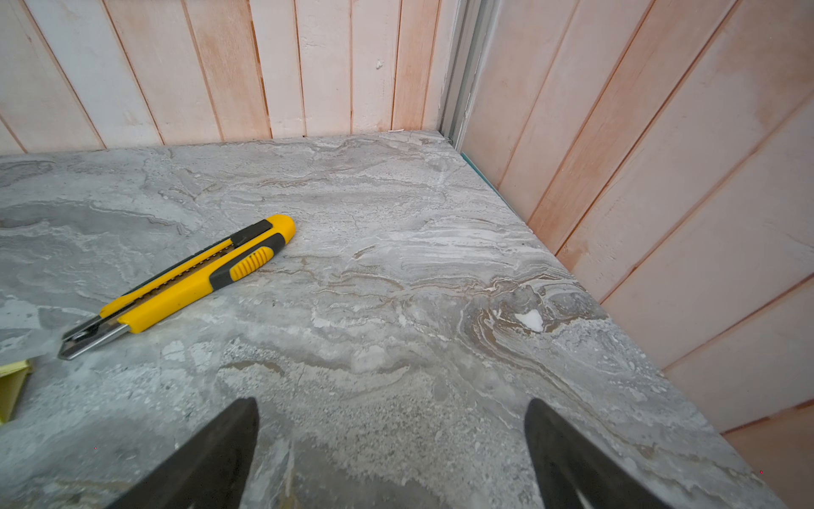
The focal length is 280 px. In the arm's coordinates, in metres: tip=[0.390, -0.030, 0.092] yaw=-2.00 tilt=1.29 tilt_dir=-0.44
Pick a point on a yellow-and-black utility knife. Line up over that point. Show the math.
Yellow-and-black utility knife: pixel (185, 282)
Going straight down, the gripper lands at: (382, 476)
Gap right in the picture ≈ -0.139 m
Gap up in the picture ≈ 0.092 m
Picture right, in the arm's axes = (cos(yaw), sin(yaw)) = (cos(-2.00), sin(-2.00)) = (-0.416, -0.909)
Picture up, in the arm's axes = (-sin(yaw), cos(yaw)) = (0.909, -0.416)
Move = gap right × picture right + gap up × picture up = -0.139 × (-0.416, -0.909) + 0.092 × (0.909, -0.416) = (0.141, 0.088) m
New position = tip + move = (0.390, -0.030) + (0.141, 0.088) = (0.531, 0.058) m
Distance to move = √(0.141² + 0.088²) = 0.166 m
Lined up before the move (within 0.02 m)? 0.166 ≥ 0.02, so no
